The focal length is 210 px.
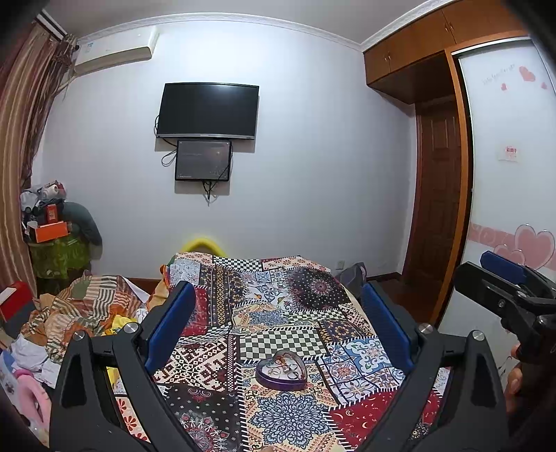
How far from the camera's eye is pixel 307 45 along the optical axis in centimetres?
141.3

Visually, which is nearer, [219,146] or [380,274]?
[219,146]

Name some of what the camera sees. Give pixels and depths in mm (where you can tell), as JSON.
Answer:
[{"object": "wooden door", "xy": [436, 216], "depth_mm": 1630}, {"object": "patchwork bedspread", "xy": [278, 313], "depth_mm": 653}, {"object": "cluttered stand", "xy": [52, 240]}, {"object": "purple heart-shaped box", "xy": [281, 369], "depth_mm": 353}, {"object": "TV", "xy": [207, 111], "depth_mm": 1296}]

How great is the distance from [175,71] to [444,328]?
8.688 ft

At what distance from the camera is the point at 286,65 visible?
1419 mm

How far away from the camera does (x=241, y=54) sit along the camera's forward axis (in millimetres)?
1304

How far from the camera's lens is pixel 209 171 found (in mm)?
1388

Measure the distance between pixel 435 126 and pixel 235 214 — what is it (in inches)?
82.24

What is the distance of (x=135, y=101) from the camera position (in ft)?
3.818

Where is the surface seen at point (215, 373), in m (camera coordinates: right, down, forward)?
(-0.129, 0.306, 0.346)

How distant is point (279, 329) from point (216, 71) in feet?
5.639

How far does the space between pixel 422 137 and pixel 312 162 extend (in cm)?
130.9

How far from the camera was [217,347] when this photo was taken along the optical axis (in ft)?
1.352

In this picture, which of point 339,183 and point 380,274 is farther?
point 380,274

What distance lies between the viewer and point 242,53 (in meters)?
1.306

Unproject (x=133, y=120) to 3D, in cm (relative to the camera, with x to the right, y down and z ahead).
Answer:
(-109.4, -78.0, 120.0)

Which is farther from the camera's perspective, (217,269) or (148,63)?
(148,63)

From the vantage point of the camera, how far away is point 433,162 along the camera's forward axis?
5.360ft
